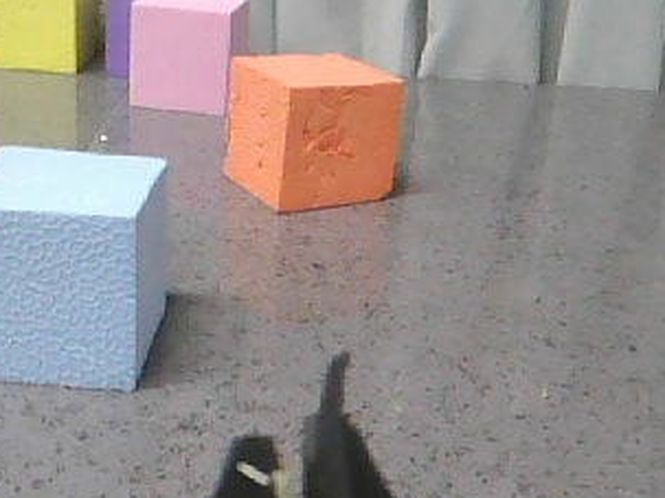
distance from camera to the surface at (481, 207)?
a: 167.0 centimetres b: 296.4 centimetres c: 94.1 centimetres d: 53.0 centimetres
d
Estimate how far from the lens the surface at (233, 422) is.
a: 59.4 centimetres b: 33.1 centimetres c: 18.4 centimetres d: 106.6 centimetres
b
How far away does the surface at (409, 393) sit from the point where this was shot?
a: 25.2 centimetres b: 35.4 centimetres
b
